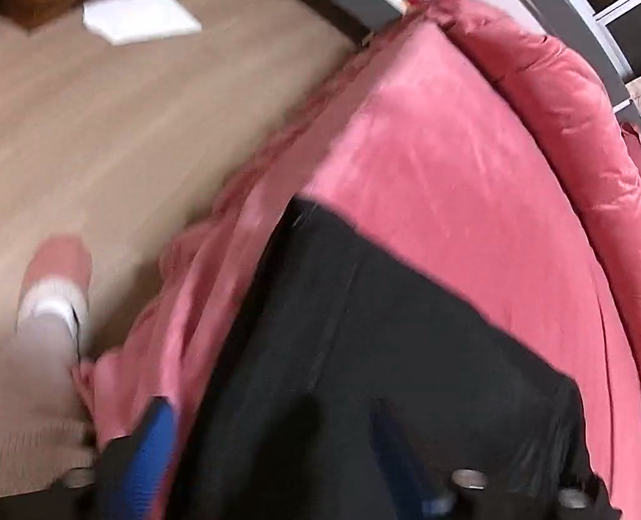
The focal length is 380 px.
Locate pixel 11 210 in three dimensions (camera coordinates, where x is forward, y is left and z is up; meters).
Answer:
(0.498, 0.527, 0.103)

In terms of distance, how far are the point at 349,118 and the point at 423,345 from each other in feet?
0.758

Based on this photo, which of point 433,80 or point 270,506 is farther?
point 433,80

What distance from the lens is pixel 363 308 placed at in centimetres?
18.7

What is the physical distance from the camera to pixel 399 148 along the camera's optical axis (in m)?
0.329

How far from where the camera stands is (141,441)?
76 mm

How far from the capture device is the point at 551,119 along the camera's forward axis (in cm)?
59.9

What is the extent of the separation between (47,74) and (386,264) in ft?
2.842

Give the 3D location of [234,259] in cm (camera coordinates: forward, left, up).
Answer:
(23.1, 5.3, 0.0)

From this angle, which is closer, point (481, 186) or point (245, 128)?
point (481, 186)

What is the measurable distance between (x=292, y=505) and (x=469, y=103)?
544 millimetres

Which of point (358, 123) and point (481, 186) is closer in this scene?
point (358, 123)

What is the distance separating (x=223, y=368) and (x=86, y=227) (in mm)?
575

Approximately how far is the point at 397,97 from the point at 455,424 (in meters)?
0.328

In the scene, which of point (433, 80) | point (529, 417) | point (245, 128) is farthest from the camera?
point (245, 128)

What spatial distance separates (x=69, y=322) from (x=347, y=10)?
150.3cm

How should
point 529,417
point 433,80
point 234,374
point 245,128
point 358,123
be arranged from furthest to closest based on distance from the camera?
1. point 245,128
2. point 433,80
3. point 358,123
4. point 529,417
5. point 234,374

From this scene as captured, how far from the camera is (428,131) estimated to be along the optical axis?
1.233ft

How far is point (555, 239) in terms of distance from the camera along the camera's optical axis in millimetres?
488

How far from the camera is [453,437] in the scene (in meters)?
0.194

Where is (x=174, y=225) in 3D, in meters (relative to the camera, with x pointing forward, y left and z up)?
(0.679, 0.273, 0.069)

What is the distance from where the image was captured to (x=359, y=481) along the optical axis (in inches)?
5.54

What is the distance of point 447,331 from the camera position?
0.219 metres
